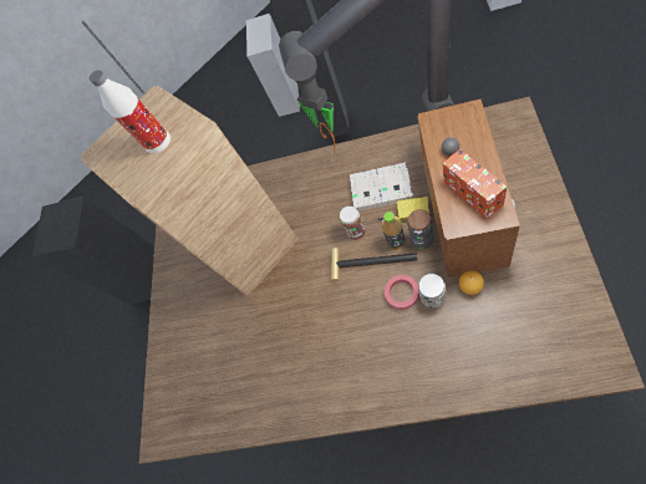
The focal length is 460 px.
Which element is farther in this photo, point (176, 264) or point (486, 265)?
point (176, 264)

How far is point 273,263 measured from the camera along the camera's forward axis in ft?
5.207

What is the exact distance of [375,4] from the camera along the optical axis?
3.761ft

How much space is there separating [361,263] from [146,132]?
29.59 inches

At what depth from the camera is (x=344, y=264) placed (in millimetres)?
1508

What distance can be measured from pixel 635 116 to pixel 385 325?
1.991 meters

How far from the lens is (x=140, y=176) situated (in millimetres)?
1085

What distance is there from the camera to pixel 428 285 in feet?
4.344

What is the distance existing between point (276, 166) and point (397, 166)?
0.477 m

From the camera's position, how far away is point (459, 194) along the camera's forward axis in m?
1.219

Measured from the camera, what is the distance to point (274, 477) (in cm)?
209.4

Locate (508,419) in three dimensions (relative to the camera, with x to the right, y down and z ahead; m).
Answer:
(0.802, 0.770, 1.932)

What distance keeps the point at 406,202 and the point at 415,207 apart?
36mm

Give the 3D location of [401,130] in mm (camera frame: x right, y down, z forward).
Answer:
(293, -417, 1711)

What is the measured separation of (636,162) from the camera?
2271mm

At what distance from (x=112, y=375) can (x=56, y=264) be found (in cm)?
71.5

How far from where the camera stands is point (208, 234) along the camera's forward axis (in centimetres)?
127.3

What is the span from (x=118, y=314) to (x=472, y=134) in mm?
2263

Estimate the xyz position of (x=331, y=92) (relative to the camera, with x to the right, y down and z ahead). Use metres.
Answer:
(0.050, -0.817, 2.539)
